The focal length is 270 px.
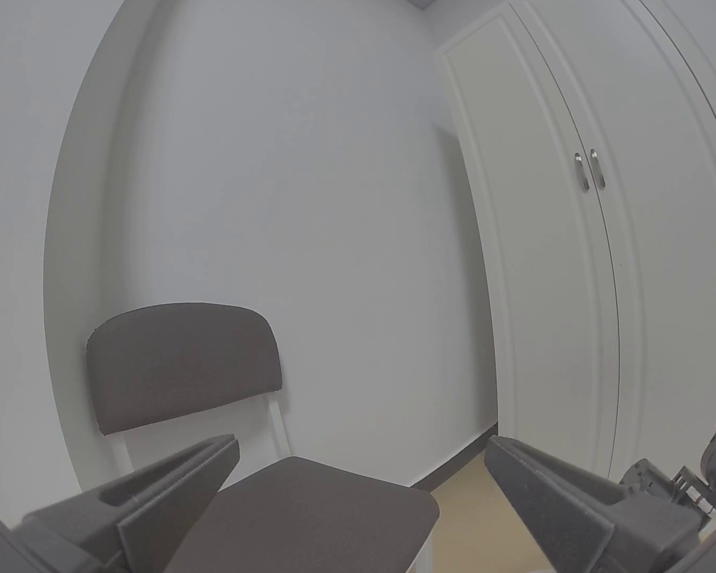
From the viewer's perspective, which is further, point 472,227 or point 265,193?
point 472,227

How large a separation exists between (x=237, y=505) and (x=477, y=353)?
1.106 metres

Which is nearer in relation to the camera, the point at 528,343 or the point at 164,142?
the point at 164,142

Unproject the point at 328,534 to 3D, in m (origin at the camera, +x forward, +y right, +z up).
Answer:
(0.292, -0.043, -0.349)

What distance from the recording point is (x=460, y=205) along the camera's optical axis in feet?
4.033

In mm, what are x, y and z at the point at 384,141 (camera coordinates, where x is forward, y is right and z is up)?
(985, 100, 560)

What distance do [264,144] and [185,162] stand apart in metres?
0.224

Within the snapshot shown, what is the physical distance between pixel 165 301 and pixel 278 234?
1.054 ft

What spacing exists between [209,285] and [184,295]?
62 mm

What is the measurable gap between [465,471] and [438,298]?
771 millimetres

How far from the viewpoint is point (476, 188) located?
876 mm

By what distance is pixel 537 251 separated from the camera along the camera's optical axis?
0.724 m

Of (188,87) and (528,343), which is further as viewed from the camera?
(528,343)

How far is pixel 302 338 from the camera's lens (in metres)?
0.693

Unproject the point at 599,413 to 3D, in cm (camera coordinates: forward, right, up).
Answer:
(55.5, 68.8, -34.6)

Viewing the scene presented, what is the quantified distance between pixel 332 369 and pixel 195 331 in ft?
1.271

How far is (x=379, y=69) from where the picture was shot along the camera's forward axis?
3.444 feet

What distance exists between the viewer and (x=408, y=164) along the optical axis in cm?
104.6

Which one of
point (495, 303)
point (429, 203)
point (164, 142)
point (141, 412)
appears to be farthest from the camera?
point (429, 203)

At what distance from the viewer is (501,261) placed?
0.826m

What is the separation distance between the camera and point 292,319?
2.245ft

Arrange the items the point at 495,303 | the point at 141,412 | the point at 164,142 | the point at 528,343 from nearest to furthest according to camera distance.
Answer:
the point at 141,412 < the point at 164,142 < the point at 528,343 < the point at 495,303

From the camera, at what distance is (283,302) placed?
0.677m
